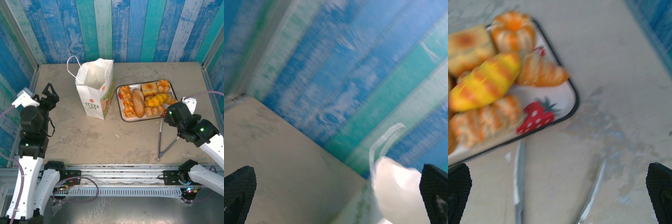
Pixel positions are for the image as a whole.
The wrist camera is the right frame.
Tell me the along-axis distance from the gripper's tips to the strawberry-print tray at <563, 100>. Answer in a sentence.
The approach-axis offset between the TCP and the strawberry-print tray at <563, 100> is 9.4in.
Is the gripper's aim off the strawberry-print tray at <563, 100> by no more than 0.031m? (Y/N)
N
